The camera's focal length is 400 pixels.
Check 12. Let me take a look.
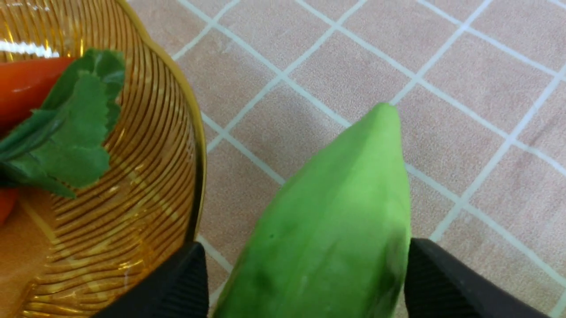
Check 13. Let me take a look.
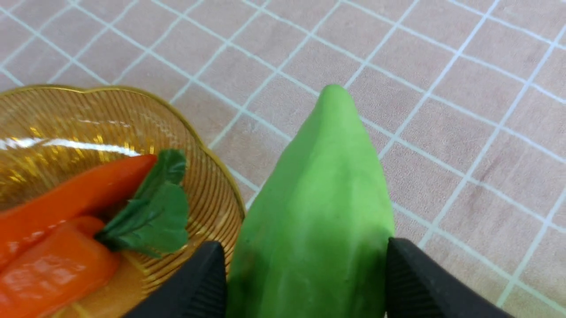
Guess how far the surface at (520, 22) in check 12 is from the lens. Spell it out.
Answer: Nineteen centimetres
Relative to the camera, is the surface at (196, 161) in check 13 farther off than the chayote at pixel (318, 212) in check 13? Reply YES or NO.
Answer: YES
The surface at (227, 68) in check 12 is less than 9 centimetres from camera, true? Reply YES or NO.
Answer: NO
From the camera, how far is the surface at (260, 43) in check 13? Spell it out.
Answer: Twenty-nine centimetres
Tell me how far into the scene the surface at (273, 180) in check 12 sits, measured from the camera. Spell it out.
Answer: Seventeen centimetres
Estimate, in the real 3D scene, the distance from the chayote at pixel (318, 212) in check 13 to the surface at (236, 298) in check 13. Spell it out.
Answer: Three centimetres
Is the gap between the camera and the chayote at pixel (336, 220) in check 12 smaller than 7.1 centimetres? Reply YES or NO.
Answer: NO
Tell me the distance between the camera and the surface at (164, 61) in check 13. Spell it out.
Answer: Thirty centimetres
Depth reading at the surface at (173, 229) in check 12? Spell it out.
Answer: Fourteen centimetres
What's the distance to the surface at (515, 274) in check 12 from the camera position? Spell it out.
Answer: Fifteen centimetres
